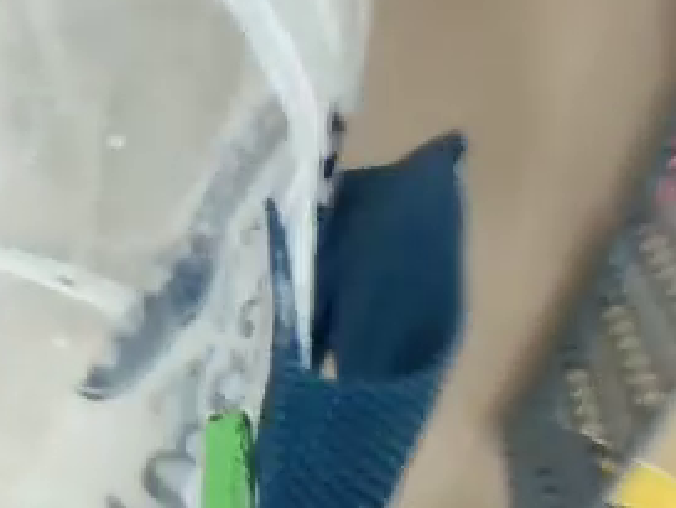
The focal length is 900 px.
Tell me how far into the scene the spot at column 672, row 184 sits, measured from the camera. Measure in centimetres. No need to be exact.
Somewhere near 35 centimetres.
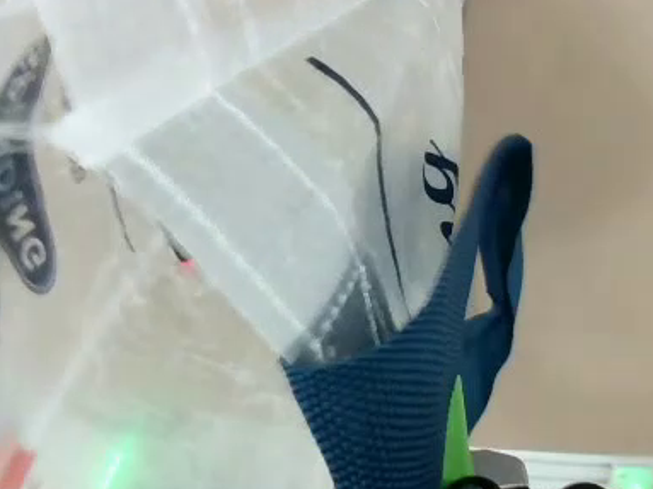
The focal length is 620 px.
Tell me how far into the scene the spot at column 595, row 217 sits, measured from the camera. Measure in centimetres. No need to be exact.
Somewhere near 37 centimetres.
